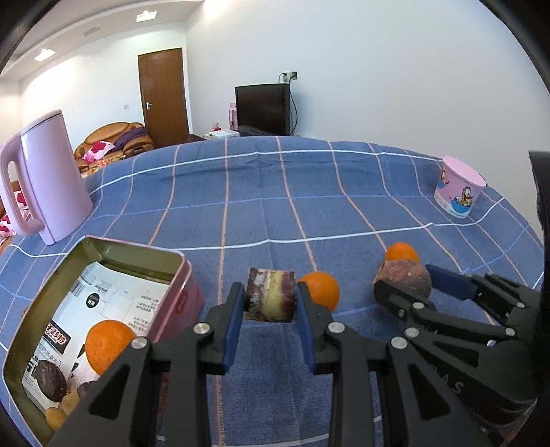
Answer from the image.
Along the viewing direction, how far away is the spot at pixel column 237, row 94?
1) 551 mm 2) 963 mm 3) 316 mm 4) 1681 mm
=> 4
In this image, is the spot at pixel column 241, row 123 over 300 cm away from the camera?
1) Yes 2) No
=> 2
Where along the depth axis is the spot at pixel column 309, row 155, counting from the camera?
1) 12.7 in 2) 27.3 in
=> 1
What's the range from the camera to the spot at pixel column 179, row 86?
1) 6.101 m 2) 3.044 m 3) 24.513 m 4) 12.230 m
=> 2
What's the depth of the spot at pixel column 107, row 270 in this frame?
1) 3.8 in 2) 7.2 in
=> 2
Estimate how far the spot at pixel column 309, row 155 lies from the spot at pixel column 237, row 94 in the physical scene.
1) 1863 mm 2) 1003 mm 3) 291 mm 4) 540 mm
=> 1
